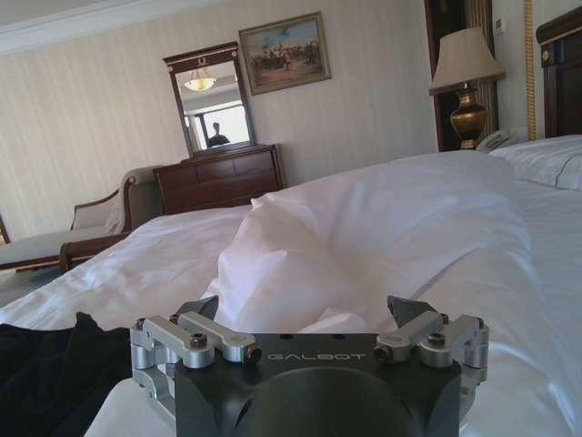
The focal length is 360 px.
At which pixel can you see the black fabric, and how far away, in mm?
[50,379], 444 mm

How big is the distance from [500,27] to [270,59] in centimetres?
201.2

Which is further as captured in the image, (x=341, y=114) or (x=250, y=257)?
(x=341, y=114)

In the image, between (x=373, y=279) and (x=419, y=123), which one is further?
(x=419, y=123)

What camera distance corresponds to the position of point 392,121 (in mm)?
3541

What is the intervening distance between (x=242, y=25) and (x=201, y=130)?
108.8cm

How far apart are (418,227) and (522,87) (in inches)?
80.12

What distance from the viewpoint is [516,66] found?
2.039 meters

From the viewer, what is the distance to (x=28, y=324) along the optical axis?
29.25 inches

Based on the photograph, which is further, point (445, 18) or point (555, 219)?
point (445, 18)

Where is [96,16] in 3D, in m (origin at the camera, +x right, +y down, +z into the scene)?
(-1.870, -2.005, 3.482)

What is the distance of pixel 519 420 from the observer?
0.239 metres

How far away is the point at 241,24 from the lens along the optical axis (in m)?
3.422

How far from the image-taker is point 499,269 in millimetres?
422

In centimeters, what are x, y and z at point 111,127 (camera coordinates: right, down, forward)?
(-184.0, -97.0, 372.2)

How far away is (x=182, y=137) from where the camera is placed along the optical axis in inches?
145.83

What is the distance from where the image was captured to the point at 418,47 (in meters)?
3.368

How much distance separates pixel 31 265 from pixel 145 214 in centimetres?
114.7
